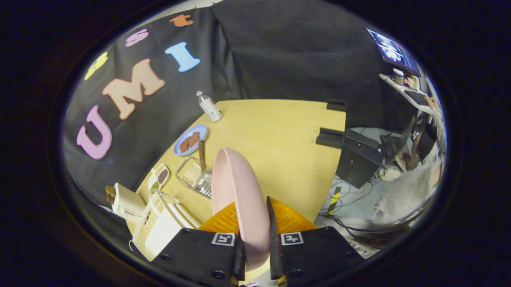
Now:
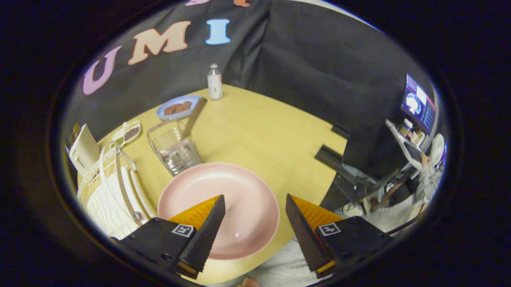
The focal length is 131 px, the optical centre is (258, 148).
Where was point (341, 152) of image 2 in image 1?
[341, 128]
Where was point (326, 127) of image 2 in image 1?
[321, 107]
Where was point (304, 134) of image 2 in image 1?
[303, 124]
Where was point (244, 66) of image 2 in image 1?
[228, 77]
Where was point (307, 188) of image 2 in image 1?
[316, 174]
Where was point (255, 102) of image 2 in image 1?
[251, 109]
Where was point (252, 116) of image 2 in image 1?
[253, 125]
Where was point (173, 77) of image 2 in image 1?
[171, 114]
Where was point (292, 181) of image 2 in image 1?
[302, 173]
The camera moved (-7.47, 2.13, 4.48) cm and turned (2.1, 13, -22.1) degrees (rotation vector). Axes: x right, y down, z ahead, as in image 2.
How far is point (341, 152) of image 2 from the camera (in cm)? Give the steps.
Same point in image 1: (341, 128)
Lens distortion: too large to triangulate
Depth by eye ≈ 36.1 cm
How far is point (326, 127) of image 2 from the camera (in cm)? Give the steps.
Same point in image 1: (321, 107)
Lens distortion: too large to triangulate
Depth by eye ≈ 47.7 cm
